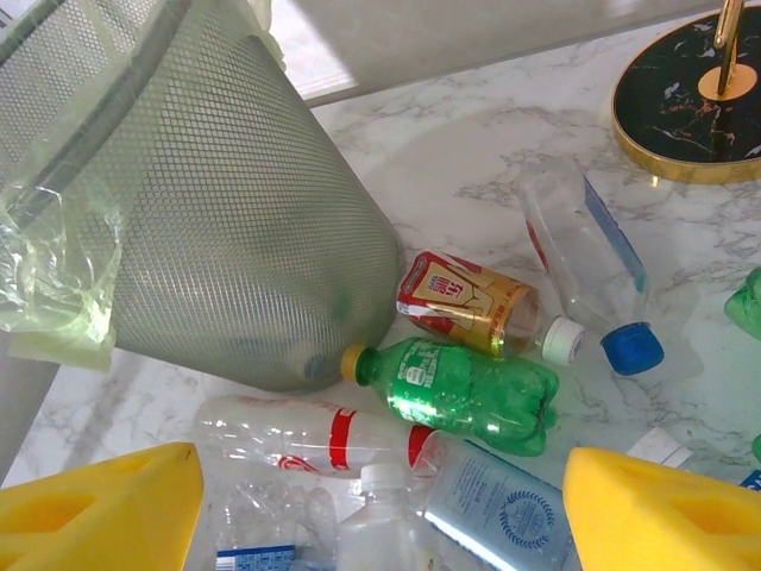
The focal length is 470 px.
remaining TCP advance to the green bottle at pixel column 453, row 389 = 181 mm
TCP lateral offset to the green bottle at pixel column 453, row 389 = right by 45 mm
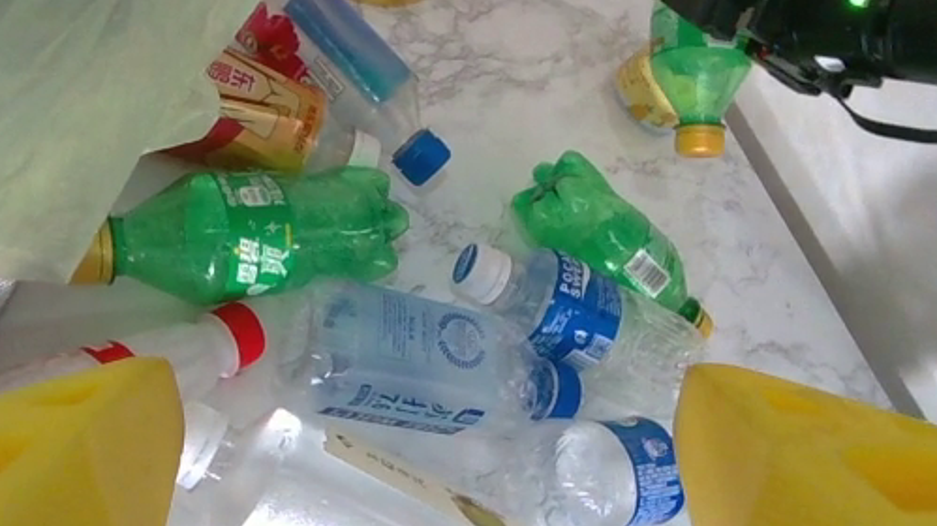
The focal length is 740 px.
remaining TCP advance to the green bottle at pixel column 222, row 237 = 192 mm
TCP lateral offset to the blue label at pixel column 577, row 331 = right by 80 mm
